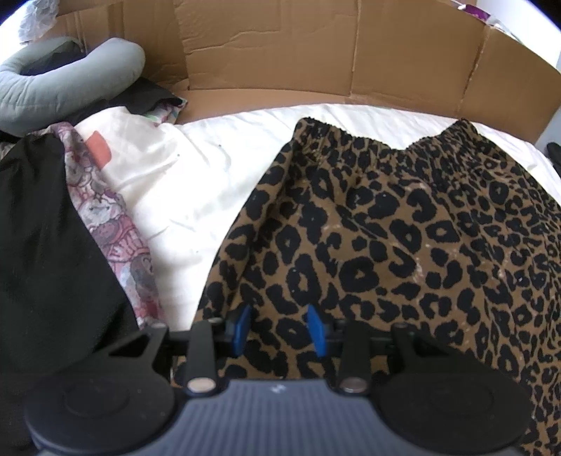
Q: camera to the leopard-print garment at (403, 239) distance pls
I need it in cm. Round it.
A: 18
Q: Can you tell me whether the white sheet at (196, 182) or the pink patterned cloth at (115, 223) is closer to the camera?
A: pink patterned cloth
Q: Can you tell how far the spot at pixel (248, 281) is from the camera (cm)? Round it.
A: 17
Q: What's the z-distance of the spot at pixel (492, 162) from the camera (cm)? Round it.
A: 23
